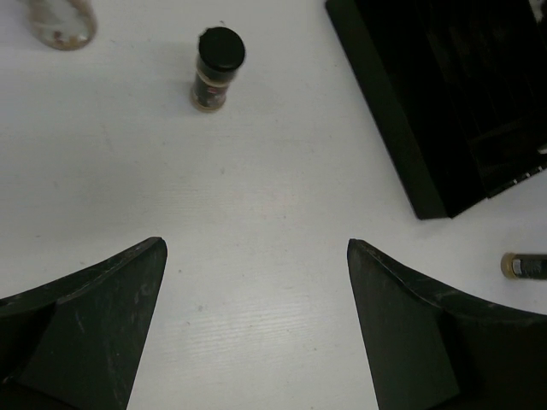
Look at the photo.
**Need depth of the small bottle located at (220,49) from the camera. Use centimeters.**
Approx. 28.3 centimeters.

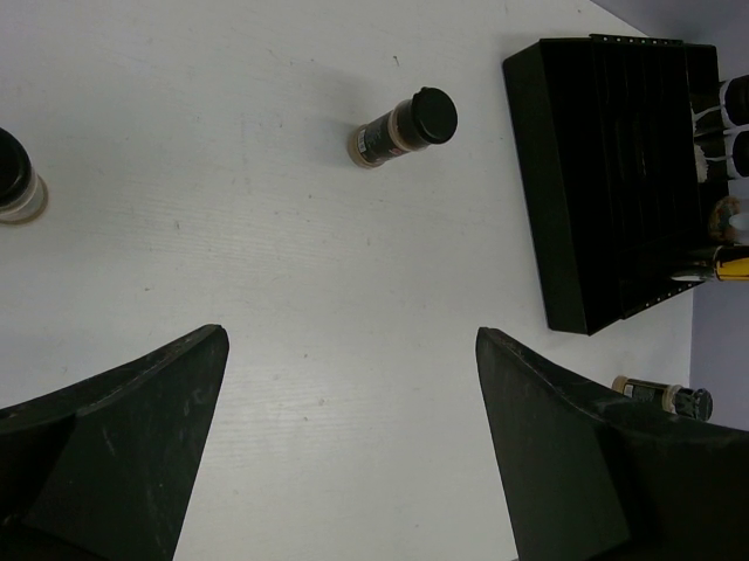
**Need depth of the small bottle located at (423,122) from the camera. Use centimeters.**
Approx. 32.8 centimeters.

